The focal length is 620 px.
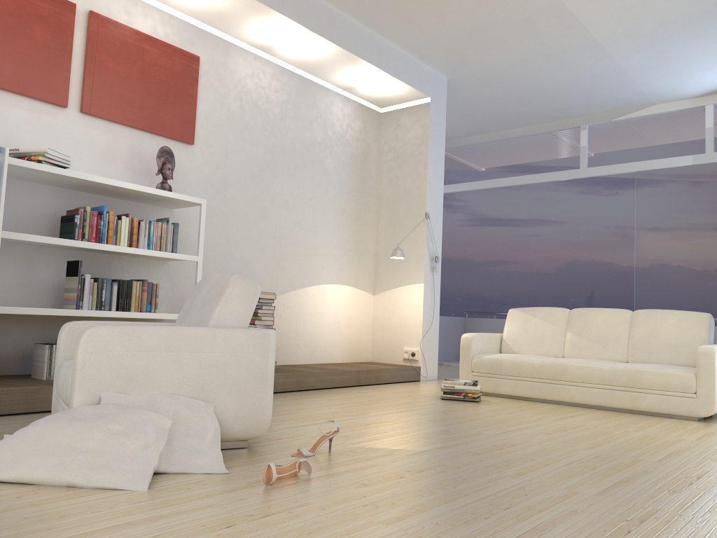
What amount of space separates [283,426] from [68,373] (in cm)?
132

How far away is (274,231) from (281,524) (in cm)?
446

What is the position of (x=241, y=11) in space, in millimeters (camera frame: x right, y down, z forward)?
(-1006, -2208, 5328)

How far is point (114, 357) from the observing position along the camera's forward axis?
8.57 feet

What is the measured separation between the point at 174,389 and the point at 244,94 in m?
3.88

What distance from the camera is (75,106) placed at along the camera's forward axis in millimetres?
4657

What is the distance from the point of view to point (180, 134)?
17.4 ft

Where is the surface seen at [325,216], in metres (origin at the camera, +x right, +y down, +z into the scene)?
(-0.36, -0.58, 6.77)

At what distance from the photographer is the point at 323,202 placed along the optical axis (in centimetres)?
676

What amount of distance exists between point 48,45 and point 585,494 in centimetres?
449

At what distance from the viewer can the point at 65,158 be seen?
4.27m

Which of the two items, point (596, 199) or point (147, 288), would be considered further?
point (596, 199)

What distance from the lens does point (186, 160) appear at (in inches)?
213

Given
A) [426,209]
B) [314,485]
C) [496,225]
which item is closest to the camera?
[314,485]

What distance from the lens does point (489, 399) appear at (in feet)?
17.9

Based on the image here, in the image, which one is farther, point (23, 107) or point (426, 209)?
point (426, 209)

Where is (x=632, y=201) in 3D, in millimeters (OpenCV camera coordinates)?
(5978, -1473, 13541)

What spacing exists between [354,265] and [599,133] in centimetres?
444

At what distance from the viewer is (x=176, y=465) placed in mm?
2488

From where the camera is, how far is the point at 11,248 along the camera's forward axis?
14.1ft

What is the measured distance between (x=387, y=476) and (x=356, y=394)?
2.87 metres

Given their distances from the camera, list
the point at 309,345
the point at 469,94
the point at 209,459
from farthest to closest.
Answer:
the point at 469,94, the point at 309,345, the point at 209,459

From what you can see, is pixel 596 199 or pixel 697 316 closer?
pixel 697 316
